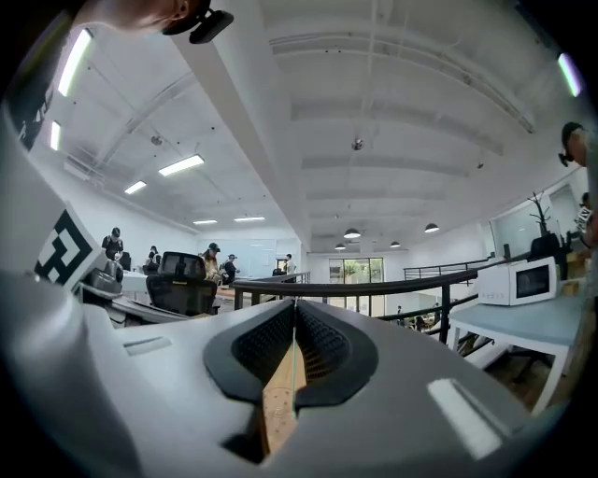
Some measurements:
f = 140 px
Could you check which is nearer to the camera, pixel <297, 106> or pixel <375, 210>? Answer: Pixel <297, 106>.
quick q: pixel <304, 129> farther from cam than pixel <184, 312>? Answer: Yep.
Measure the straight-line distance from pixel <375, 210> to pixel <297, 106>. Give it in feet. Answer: ~15.3 ft.
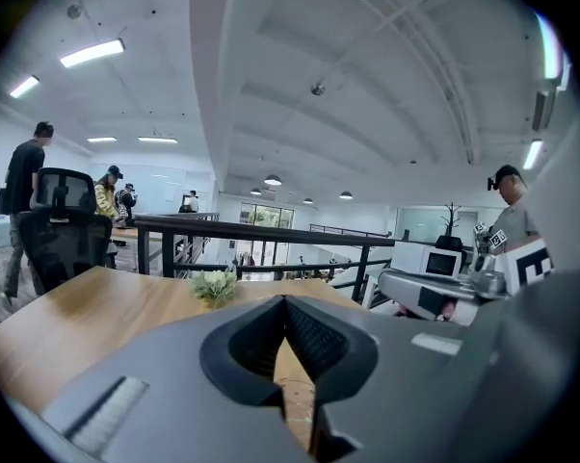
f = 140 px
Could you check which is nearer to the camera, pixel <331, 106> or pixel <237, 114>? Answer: Pixel <331, 106>.
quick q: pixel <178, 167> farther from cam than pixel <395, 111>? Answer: Yep.
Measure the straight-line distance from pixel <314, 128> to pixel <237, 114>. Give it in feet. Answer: ~6.7 ft.
